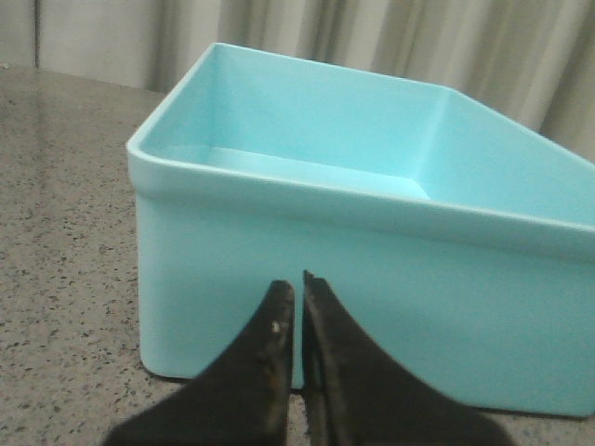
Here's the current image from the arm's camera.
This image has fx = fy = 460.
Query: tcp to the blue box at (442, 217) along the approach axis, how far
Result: 4.6 centimeters
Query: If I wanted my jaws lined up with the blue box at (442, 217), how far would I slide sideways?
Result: right: 5.0 centimeters
